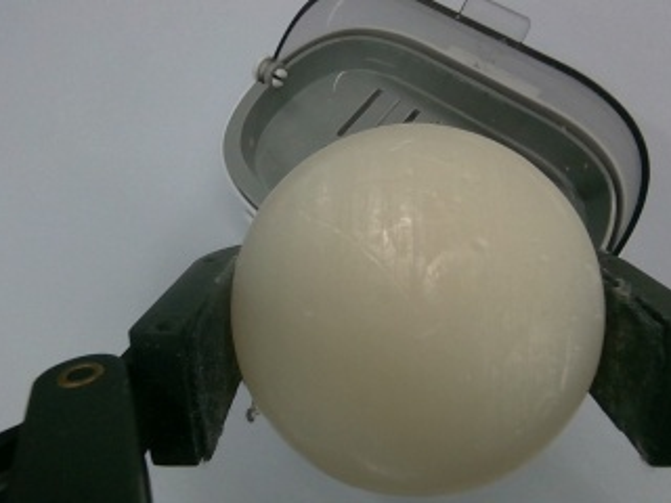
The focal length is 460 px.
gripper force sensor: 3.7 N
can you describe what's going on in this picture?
a gripper with two dark jaws is holding a smooth, round cream-coloured object. behind it there's an open grey container with a clear lid, on a plain pale surface.
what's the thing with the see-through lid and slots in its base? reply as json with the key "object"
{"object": "open grey container with a clear lid, looks like a soap dish"}
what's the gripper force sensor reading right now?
the gripper force sensor reads 3.7 N.
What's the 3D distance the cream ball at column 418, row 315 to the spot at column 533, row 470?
About 122 mm.
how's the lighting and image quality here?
the lighting is a bit dim and the picture is slightly soft and grainy, but things are still easy to make out.
